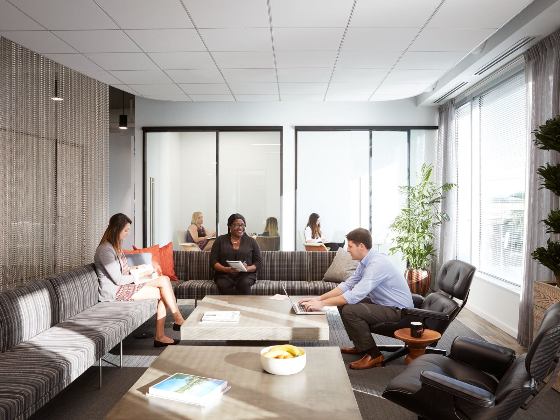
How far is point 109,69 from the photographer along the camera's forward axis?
4387 mm

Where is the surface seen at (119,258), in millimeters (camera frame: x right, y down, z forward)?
(-1494, 455, 3973)

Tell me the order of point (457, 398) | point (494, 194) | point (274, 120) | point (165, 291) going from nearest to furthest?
point (457, 398) → point (165, 291) → point (494, 194) → point (274, 120)

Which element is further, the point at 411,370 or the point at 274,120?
the point at 274,120

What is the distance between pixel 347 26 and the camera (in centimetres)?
336

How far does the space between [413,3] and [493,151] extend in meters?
2.83

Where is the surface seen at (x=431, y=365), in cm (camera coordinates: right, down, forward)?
(84, 87, 237)

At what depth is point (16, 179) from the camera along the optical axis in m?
3.66

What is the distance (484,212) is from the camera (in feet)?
17.7

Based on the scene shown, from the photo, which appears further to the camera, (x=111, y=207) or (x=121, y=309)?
(x=111, y=207)

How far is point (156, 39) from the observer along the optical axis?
11.9 ft

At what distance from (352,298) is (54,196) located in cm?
300

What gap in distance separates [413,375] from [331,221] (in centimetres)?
458

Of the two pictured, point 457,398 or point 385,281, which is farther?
point 385,281

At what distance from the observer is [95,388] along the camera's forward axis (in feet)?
9.91

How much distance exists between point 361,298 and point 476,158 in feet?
10.5

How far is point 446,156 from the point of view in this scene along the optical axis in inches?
251

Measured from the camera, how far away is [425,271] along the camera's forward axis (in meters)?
6.10

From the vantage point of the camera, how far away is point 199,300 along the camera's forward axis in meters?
5.50

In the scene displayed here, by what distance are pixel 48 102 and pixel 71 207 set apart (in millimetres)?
1062

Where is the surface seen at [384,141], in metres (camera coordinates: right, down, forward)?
(1.68, -1.10, 6.84)

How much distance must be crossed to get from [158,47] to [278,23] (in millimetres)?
1171

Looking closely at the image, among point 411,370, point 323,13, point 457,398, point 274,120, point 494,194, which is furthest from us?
point 274,120
